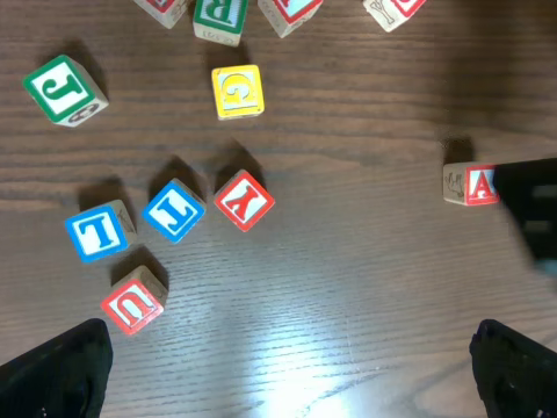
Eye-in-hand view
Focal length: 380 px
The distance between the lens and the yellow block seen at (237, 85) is 24cm.
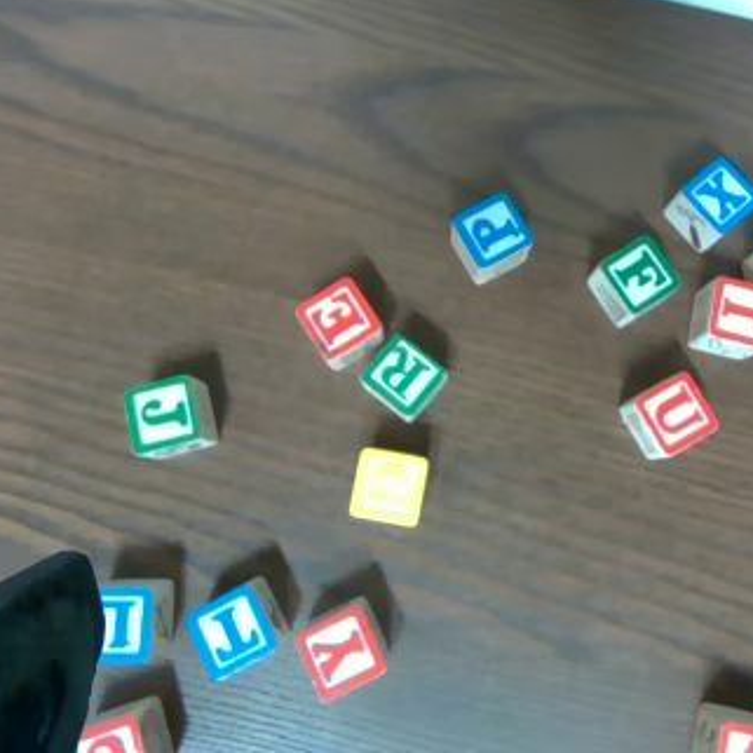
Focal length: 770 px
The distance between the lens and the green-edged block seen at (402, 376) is 34cm.
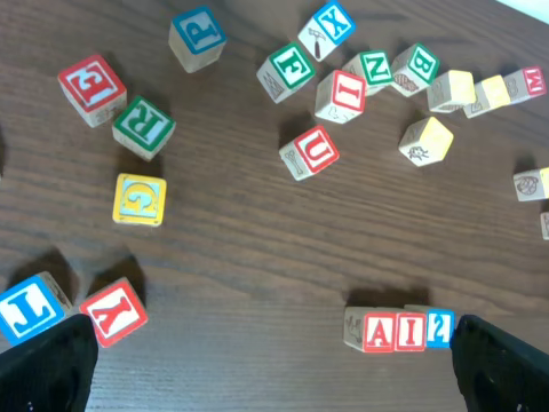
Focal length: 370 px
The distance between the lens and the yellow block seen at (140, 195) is 24cm.
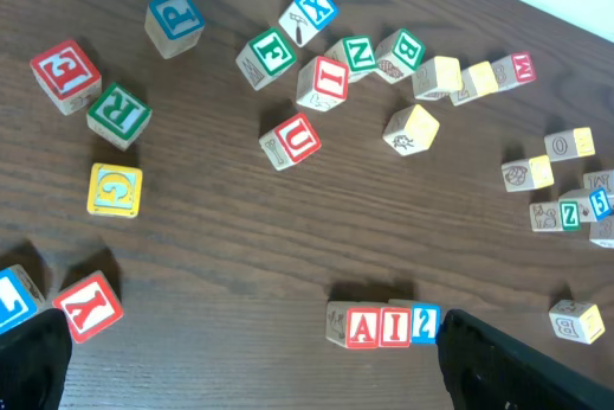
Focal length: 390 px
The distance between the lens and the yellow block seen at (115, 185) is 24cm.
